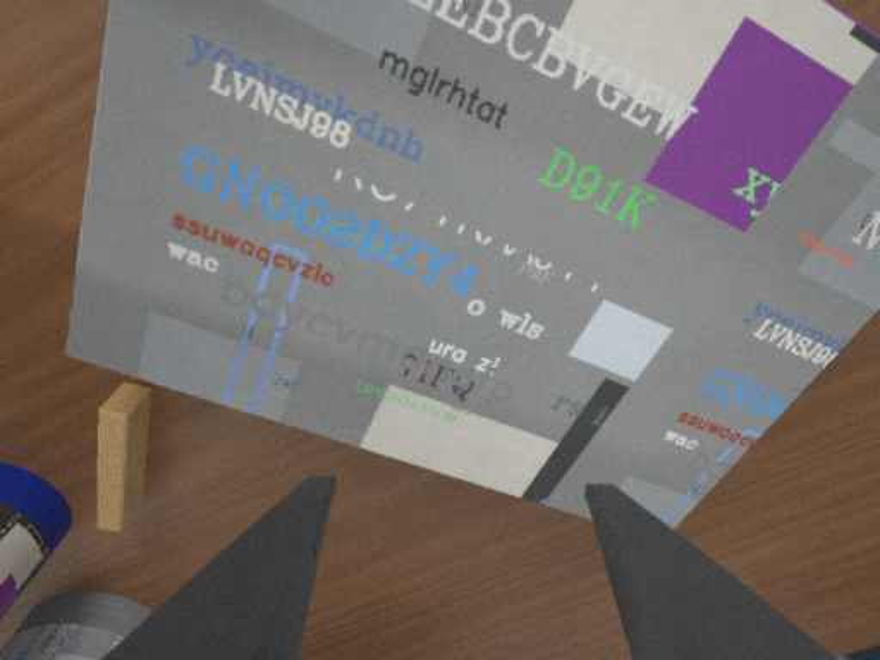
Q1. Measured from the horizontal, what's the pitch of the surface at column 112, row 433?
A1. 0 degrees

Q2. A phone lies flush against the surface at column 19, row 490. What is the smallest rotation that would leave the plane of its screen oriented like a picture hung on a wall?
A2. 0 degrees

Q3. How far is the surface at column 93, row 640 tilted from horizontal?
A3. 90 degrees

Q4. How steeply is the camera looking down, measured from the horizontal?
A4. 63 degrees

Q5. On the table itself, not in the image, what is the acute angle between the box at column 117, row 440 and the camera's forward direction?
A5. 23 degrees

